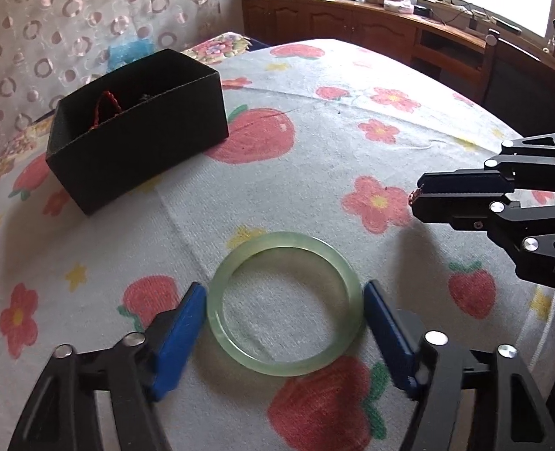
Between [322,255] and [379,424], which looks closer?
[379,424]

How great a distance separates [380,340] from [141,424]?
0.278 ft

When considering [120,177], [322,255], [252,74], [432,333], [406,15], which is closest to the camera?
[432,333]

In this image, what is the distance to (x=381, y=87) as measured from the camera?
0.254m

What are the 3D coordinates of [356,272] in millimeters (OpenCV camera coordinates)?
(40, 24, 131)

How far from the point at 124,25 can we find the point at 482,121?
2.136 m

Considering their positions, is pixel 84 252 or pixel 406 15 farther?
pixel 406 15

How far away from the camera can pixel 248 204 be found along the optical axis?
16.0 cm

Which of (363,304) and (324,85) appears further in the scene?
(324,85)

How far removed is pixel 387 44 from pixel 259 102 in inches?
49.26

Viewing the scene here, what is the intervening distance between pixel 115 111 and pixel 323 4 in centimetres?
155.1

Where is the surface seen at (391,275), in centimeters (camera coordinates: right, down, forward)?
(5.9, 2.6, 12.8)

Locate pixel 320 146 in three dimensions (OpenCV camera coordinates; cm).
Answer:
(3.2, -5.8, 19.0)

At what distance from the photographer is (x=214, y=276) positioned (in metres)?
0.130

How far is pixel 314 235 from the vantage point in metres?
0.145

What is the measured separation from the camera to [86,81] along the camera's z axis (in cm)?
135.9

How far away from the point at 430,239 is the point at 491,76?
701 mm

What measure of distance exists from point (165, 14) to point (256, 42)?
97.9 cm

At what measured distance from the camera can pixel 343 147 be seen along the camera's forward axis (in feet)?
0.622

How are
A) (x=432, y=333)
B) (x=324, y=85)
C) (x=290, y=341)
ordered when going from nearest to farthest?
1. (x=432, y=333)
2. (x=290, y=341)
3. (x=324, y=85)

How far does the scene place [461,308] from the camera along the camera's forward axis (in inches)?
4.45

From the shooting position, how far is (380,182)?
0.168 m

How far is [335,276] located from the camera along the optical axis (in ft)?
0.426
